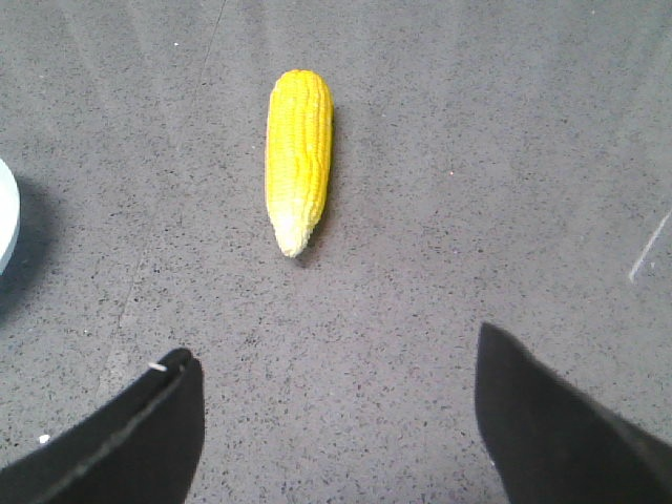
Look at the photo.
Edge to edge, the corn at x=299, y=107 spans 45 mm.
